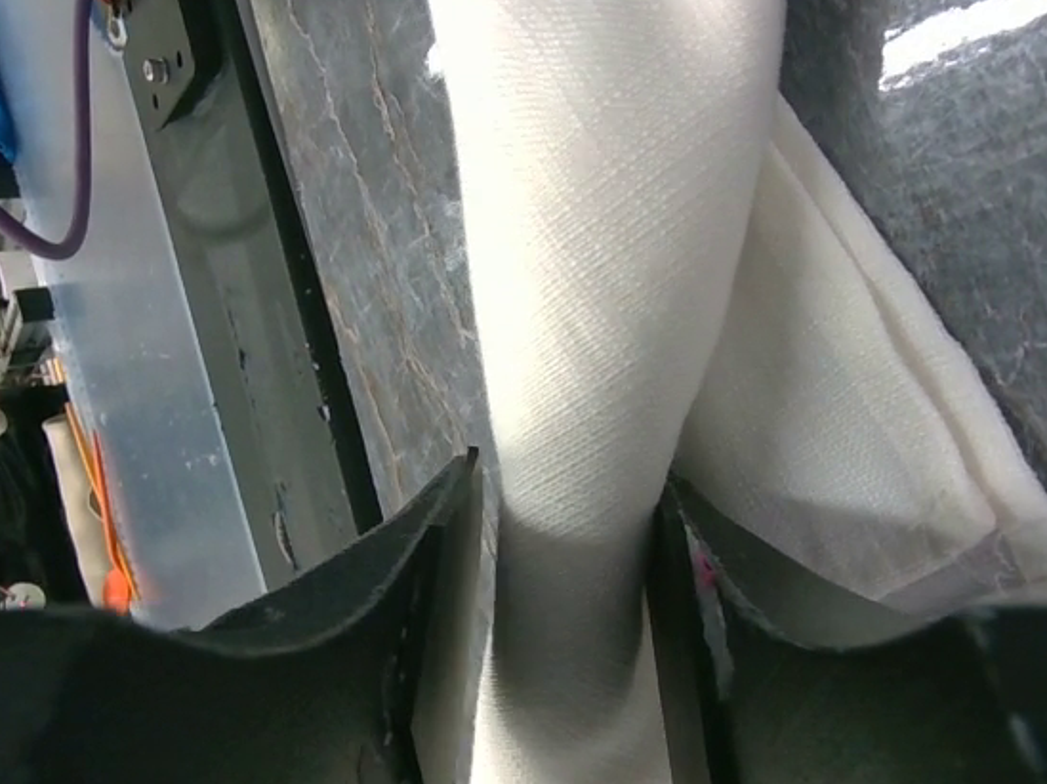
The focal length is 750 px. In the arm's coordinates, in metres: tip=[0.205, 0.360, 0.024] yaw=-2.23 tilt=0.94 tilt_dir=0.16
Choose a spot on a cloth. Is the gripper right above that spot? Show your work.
Cloth: at (615, 77)
Where the gripper would land: (616, 455)
Offset right in the picture ~ 0.028 m
Offset up in the picture ~ 0.071 m
Picture right, in the arm's axes = (cos(yaw), sin(yaw)) = (cos(-2.23), sin(-2.23)) = (-0.612, -0.790)
Picture up, in the arm's axes = (-sin(yaw), cos(yaw)) = (0.790, -0.612)
Move = offset right * picture right + offset up * picture up = 0.028 * (-0.612, -0.790) + 0.071 * (0.790, -0.612) = (0.039, -0.066) m
New position = tip + move = (0.205, 0.360) + (0.039, -0.066) = (0.244, 0.294) m
Distance to move = sqrt(0.039**2 + (-0.066)**2) = 0.077 m
Lined up (within 0.02 m)? 0.077 >= 0.02, so no
